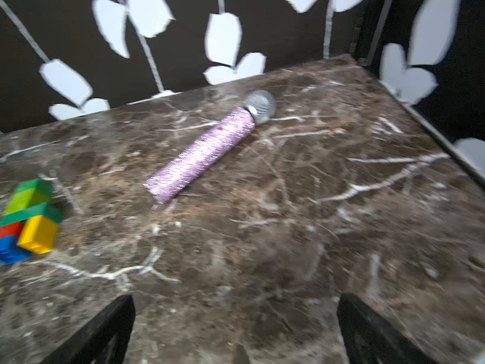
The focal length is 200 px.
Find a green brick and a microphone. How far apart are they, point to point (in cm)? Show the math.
Green brick: at (42, 209), depth ≈ 28.9 cm
Microphone: at (236, 125), depth ≈ 31.2 cm
Offset in the image plane ≈ 29.9 cm
Depth offset = 31.2 - 28.9 = 2.3 cm
Distance = sqrt(offset in the image plane^2 + depth offset^2) = sqrt(29.9^2 + 2.3^2) = 30.0 cm
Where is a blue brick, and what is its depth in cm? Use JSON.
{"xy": [2, 249], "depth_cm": 26.0}
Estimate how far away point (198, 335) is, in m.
0.20
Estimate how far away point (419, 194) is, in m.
0.24
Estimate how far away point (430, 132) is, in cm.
35.4
